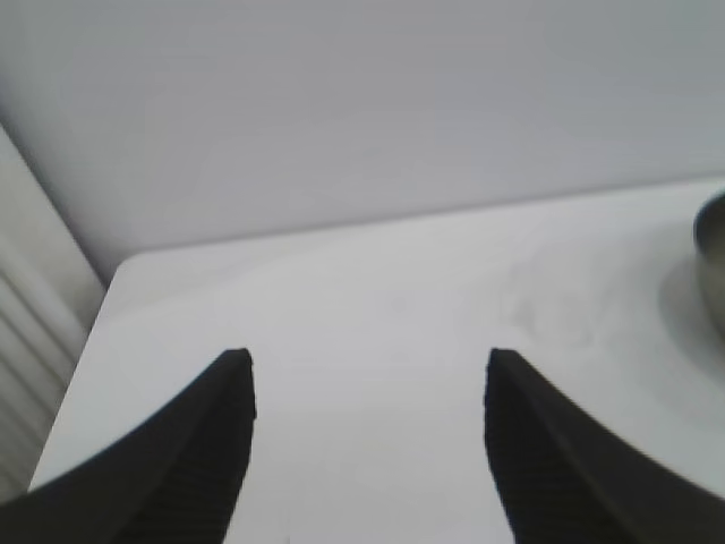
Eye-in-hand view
the depth at the spot at pixel (636, 59) (inches)?
Answer: approx. 23.5 in
The spot at pixel (410, 79) is how far from the camera (inches)?
Answer: approx. 23.0 in
The spot at pixel (23, 138) is how far from the camera (inches)?
Answer: approx. 22.6 in
Find the distance between the spot at pixel (376, 266) and the camera. [inches]
Answer: approx. 24.0 in
From this vantage point, how far off is the spot at pixel (587, 278) (inches)?
Answer: approx. 22.0 in
Camera distance of the spot at pixel (264, 426) (inches)?
Answer: approx. 18.9 in
What distance separates the spot at pixel (245, 492) from the camera (inches)?
Answer: approx. 17.2 in
